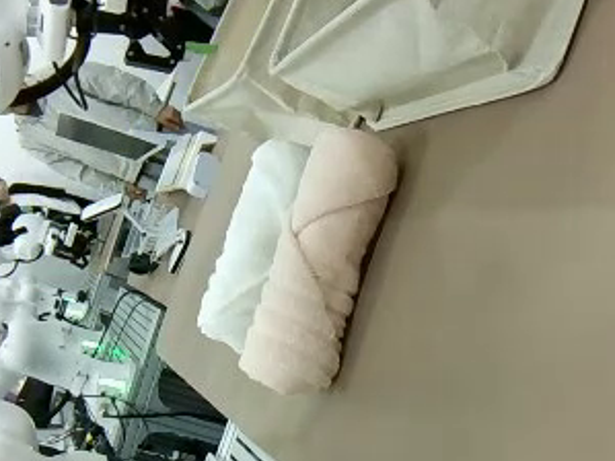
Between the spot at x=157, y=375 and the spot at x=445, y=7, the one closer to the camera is the spot at x=445, y=7.
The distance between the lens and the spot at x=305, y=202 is 0.592 m.
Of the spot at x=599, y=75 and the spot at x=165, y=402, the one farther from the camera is the spot at x=165, y=402.
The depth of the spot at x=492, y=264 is 0.452 m.
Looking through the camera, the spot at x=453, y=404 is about 0.432 m away.
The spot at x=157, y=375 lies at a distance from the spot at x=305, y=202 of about 1.624 m.
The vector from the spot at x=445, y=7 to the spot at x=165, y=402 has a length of 1.845 m.
